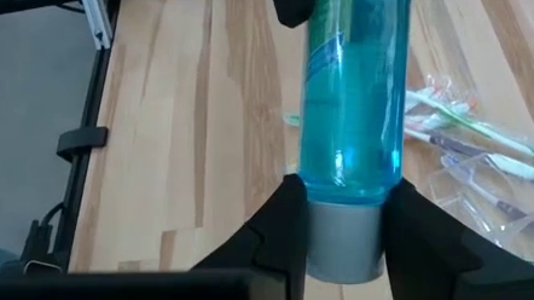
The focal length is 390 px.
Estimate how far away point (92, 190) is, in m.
0.436
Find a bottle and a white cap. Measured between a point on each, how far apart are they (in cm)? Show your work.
Bottle: at (353, 94), depth ≈ 9.4 cm
White cap: at (346, 225), depth ≈ 9.2 cm
Offset across the image ≈ 3.1 cm
Depth offset = 9.4 - 9.2 = 0.2 cm
Straight-line distance = √(offset across the image² + depth offset²) = √(3.1² + 0.2²) = 3.1 cm
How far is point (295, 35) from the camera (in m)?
0.507
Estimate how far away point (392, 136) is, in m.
0.094
